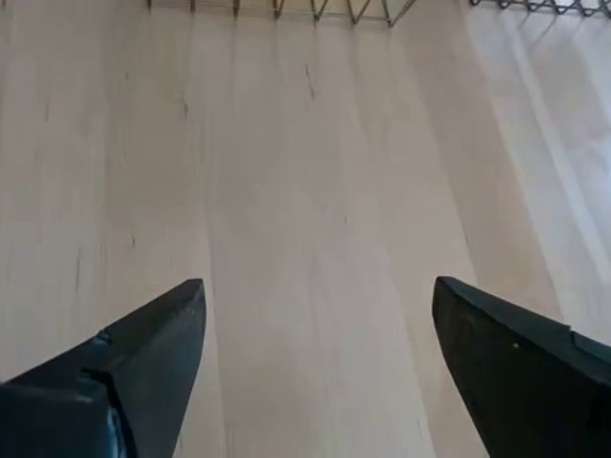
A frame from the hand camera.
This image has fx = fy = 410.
<question>The surface at (40, 359) and the surface at (365, 37): which of them is farther from the lens? Reply in plain English.</question>
<answer>The surface at (365, 37) is farther.</answer>
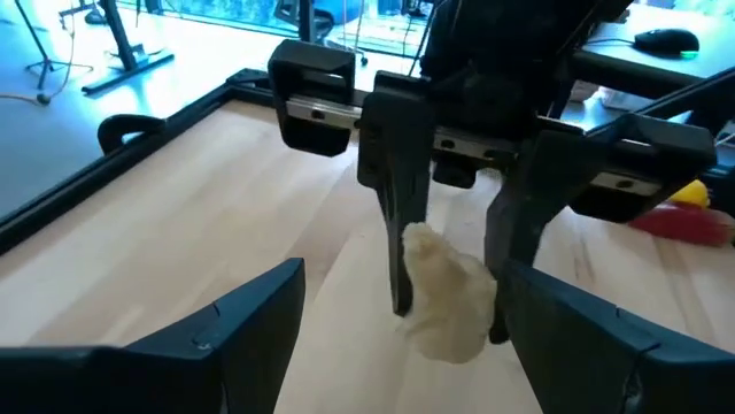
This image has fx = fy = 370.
<question>The surface at (534, 139) and the surface at (229, 151): which of them is farther from the lens? Reply in plain English.</question>
<answer>The surface at (229, 151) is farther.</answer>
